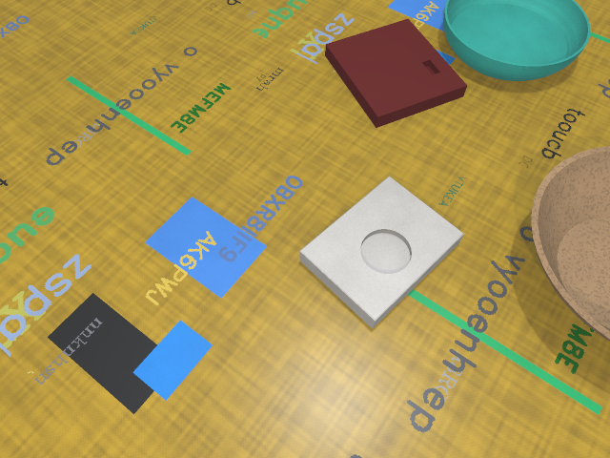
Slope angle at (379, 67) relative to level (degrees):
0 deg
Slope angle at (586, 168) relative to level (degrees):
59 deg
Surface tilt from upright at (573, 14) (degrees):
11 deg
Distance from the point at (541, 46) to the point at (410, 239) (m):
0.18 m
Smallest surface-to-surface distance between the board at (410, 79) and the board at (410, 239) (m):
0.04 m
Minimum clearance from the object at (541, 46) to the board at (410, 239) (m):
0.10 m
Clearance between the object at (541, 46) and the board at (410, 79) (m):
0.01 m
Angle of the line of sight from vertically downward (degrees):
31 deg
